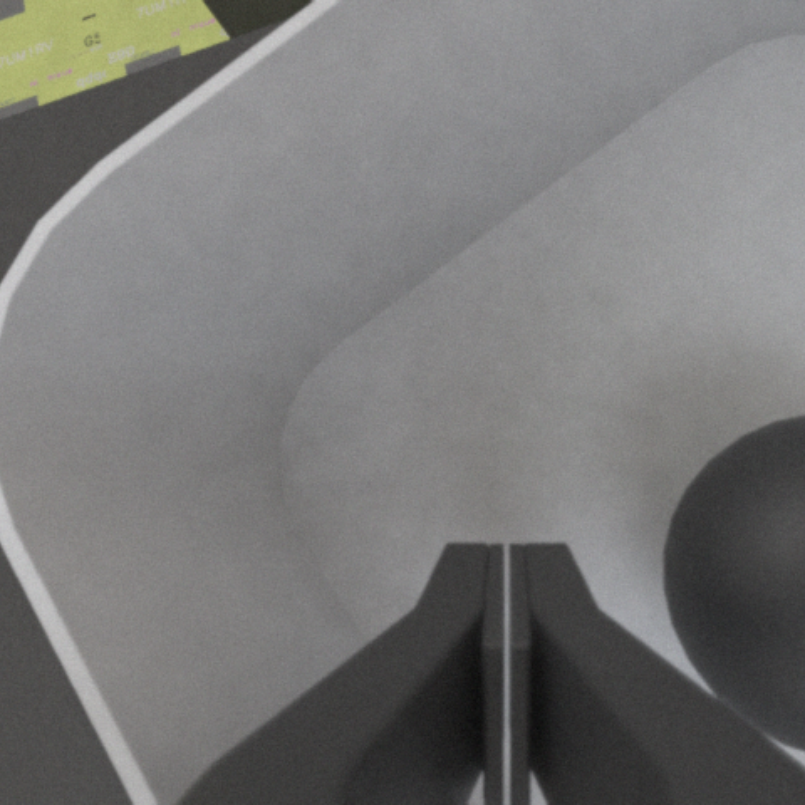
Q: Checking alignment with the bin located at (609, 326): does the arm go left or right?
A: Right.
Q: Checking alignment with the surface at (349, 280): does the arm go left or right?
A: Left.
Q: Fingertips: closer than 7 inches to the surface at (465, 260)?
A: Yes.
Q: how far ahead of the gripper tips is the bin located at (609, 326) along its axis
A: 47 millimetres.
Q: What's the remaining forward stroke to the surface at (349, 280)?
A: 35 millimetres.
